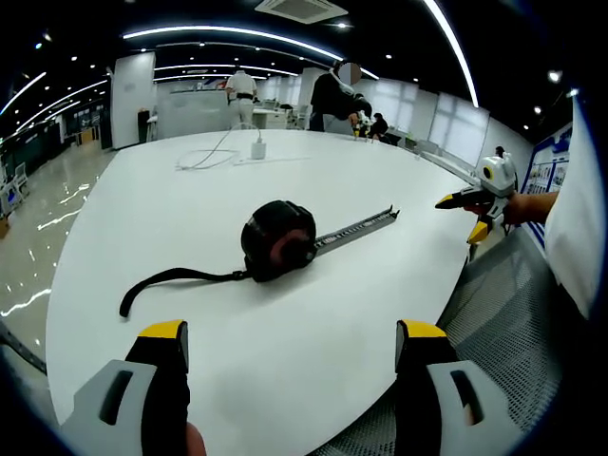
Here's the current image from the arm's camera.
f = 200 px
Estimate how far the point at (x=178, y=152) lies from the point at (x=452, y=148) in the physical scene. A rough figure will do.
5698 millimeters
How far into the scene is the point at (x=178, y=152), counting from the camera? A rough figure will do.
612 millimeters
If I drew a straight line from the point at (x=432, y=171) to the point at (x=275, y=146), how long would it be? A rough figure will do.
1047 millimeters
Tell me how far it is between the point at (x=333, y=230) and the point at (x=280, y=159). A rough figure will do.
393 millimeters
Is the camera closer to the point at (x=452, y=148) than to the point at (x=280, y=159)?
no
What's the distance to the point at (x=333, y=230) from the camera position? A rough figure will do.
344 millimeters
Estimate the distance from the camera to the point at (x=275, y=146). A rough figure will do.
768 millimeters
